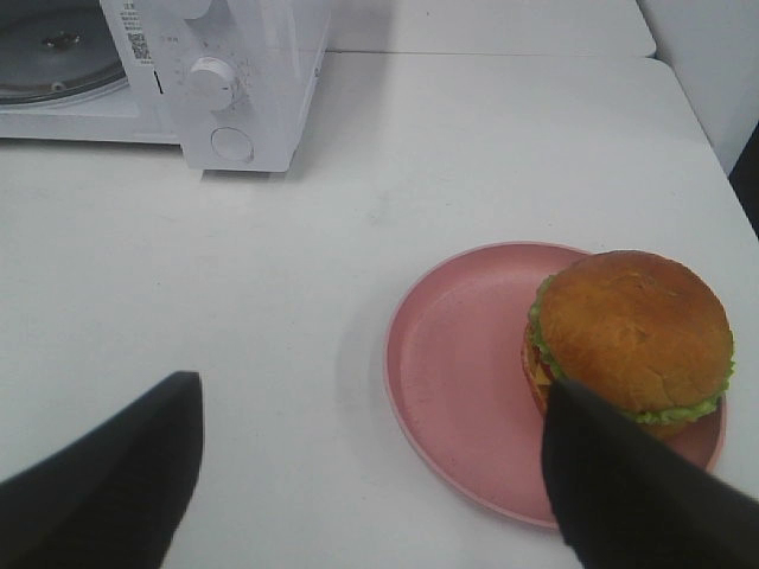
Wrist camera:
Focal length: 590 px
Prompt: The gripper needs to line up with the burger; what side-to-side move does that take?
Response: Right by 0.128 m.

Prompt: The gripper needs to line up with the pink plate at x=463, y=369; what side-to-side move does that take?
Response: Right by 0.059 m.

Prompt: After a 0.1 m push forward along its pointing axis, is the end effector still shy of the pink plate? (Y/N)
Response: Y.

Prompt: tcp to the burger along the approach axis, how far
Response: About 0.158 m.

